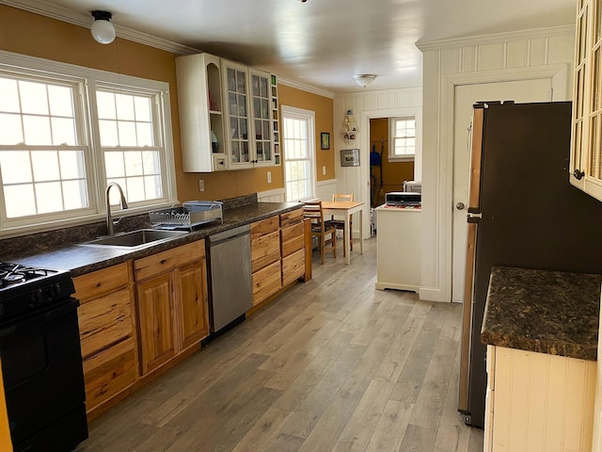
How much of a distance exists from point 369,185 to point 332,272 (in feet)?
8.10

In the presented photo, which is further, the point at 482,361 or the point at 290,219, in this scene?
the point at 290,219

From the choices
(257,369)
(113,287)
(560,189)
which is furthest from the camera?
(257,369)

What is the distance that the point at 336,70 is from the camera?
5305mm

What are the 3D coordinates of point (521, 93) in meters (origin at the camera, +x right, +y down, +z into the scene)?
(1.84, -1.10, 3.90)

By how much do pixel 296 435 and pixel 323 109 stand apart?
547cm

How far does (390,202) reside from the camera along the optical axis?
4812 millimetres

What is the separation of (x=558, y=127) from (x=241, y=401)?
218cm

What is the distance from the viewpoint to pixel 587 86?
4.22 feet

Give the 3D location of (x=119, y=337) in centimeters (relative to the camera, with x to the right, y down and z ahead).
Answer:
(-101, 62, 261)

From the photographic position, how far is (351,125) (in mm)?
7266

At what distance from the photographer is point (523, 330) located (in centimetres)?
142

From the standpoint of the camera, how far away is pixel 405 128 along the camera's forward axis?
8711 millimetres

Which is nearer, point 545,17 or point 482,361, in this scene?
point 482,361

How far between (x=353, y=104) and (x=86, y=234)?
16.7ft

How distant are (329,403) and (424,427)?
0.54m

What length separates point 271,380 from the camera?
2.94 meters

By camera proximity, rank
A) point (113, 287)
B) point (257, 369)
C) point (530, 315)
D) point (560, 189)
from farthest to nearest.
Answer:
point (257, 369) → point (113, 287) → point (560, 189) → point (530, 315)

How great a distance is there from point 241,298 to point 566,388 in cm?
273

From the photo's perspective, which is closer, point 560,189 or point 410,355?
point 560,189

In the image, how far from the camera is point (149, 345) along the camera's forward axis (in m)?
2.84

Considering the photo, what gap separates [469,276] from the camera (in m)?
2.37

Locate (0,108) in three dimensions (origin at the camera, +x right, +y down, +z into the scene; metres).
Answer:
(-1.75, -0.68, 2.73)
